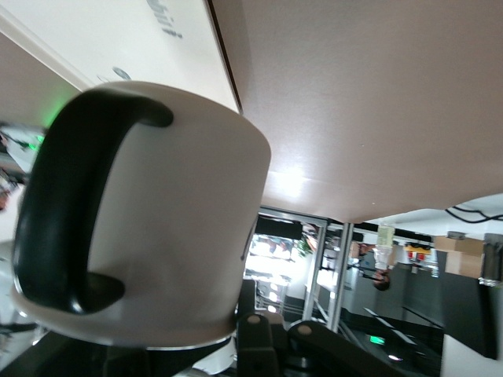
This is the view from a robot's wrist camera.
Question: how far is it the tray at (x=118, y=31) to the cup at (x=173, y=220)
Report lengths in mm. Tell me briefly.
Answer: Best guess: 253 mm.

Question: Does the cup at (x=173, y=220) fit in 100 mm of space side to side?
Answer: yep

Question: From this vantage point, how far off is the cup at (x=173, y=220) (mm)? Tell me briefly.
Answer: 98 mm, roughly.

